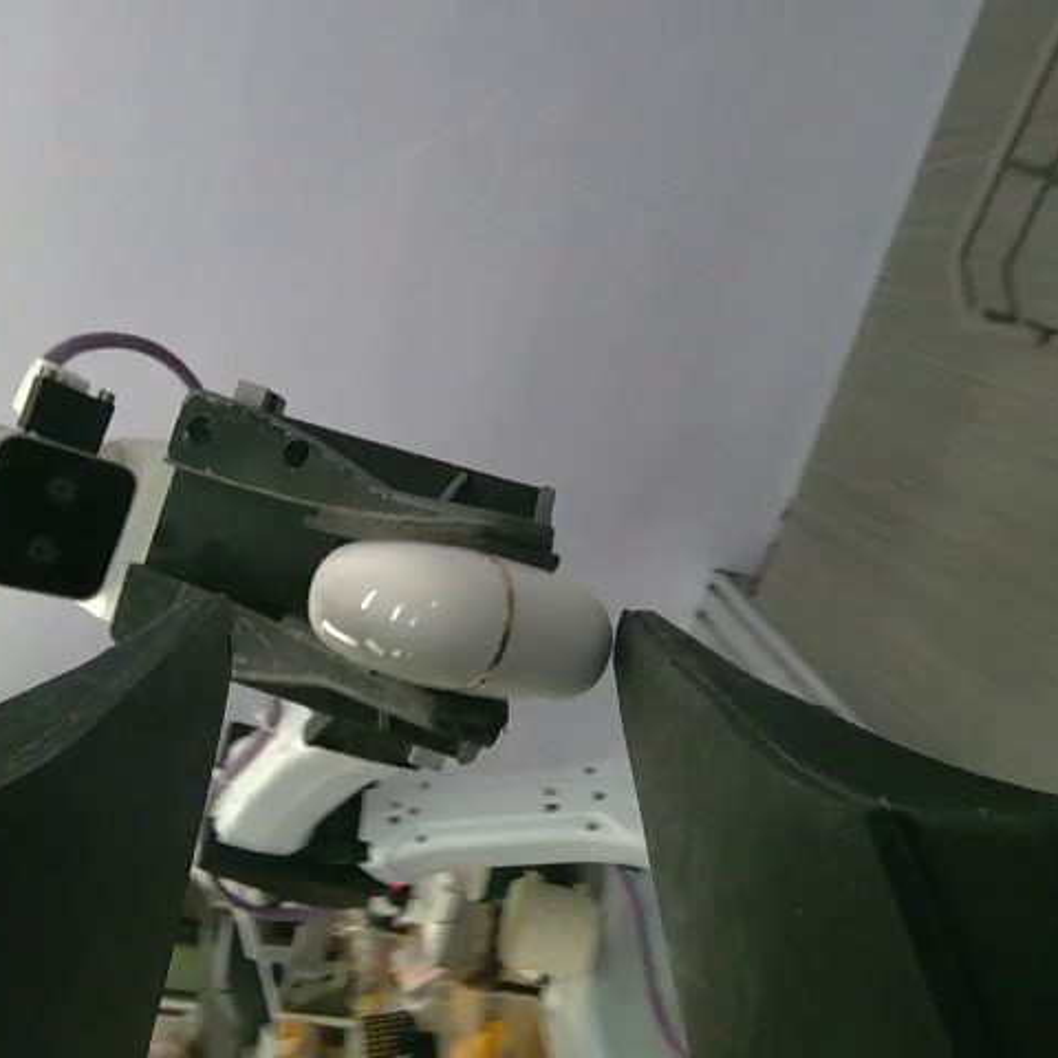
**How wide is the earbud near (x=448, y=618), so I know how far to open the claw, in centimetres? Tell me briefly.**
Side to side, the width of the earbud near (x=448, y=618) is about 2.2 cm.

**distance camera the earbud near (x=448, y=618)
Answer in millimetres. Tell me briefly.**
In this image, the depth of the earbud near (x=448, y=618) is roughly 134 mm.

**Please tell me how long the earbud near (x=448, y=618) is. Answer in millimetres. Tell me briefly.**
The maximum extent of the earbud near (x=448, y=618) is roughly 52 mm.

